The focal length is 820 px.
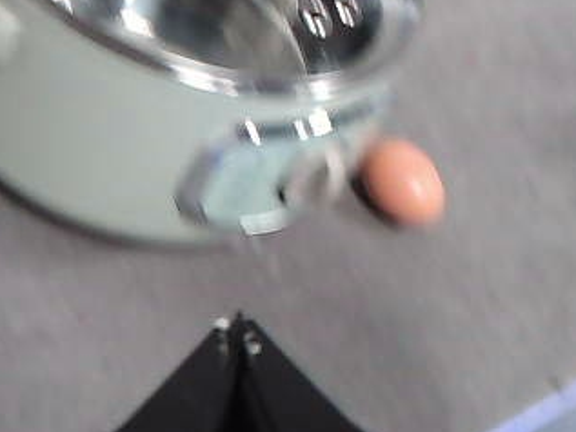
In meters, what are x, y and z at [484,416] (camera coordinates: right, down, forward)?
(0.107, 0.110, 0.466)

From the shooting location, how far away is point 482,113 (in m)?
0.638

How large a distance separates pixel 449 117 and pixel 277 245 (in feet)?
0.689

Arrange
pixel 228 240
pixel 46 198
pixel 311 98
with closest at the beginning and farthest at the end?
pixel 311 98 < pixel 46 198 < pixel 228 240

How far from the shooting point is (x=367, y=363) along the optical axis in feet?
1.492

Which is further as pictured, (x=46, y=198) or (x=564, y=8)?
(x=564, y=8)

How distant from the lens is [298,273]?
47.3 cm

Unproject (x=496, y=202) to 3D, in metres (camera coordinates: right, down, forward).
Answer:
(0.144, -0.010, 0.581)

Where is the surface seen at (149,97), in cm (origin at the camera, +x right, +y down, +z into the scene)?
(-5.7, -4.9, 33.4)

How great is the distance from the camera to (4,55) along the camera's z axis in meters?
0.344

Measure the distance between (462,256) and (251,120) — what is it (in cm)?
23.2

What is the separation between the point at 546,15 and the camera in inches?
30.29

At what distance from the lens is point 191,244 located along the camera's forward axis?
45.3 centimetres

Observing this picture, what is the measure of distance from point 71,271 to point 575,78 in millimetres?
491

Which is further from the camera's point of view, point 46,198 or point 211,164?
point 46,198

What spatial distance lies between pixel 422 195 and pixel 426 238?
0.032m

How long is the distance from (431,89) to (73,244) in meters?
0.322

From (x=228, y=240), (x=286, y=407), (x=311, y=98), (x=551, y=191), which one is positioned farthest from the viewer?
(x=551, y=191)

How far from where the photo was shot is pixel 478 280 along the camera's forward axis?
0.528 m

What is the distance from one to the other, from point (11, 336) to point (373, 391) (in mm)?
189

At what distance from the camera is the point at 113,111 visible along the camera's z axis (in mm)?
343

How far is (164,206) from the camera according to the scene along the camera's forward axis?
0.392 meters
